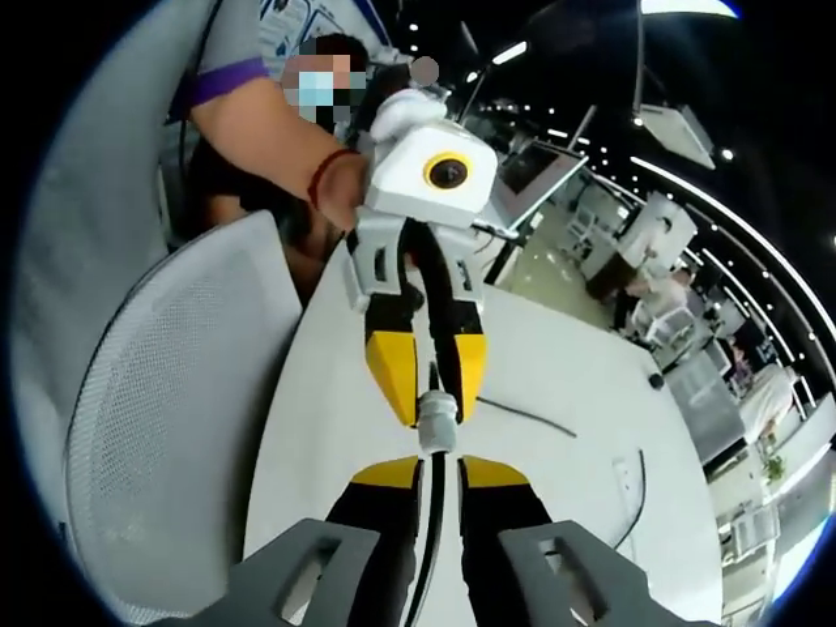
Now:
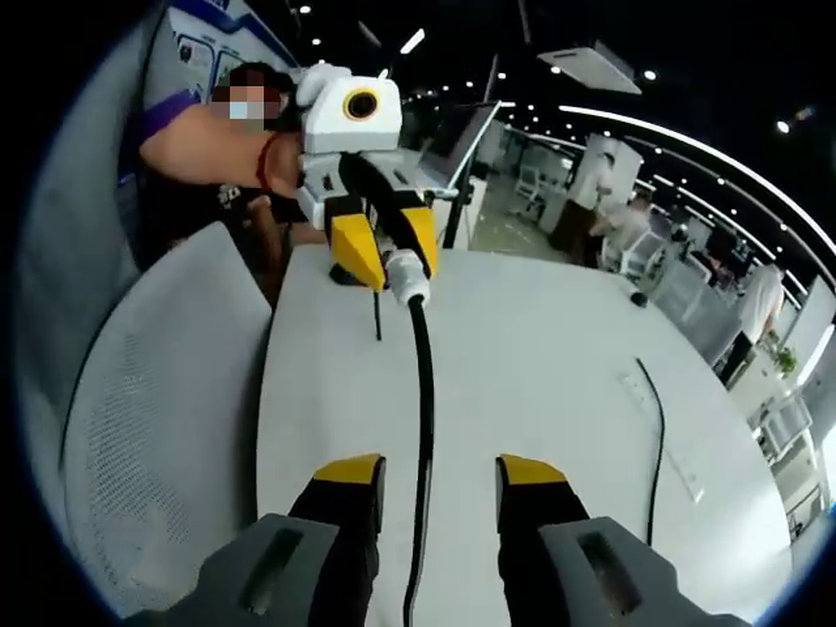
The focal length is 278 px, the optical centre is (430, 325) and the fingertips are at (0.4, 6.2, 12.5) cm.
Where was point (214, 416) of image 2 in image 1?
[224, 411]
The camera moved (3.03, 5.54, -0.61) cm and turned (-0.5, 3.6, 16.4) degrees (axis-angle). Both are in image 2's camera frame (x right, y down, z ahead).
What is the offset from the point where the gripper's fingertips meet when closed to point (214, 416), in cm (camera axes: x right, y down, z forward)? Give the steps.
Match in image 1: (224, 411)
Lens distortion: too large to triangulate
Estimated depth ≈ 21.4 cm
Right of the camera ≈ -22.6 cm
Down from the camera ≈ 9.5 cm
From the fingertips = (right, down, depth) - fingertips = (-22.6, 9.5, 21.4) - (0.4, 6.2, 12.5) = (-23.0, 3.3, 8.9) cm
Between the fingers? no
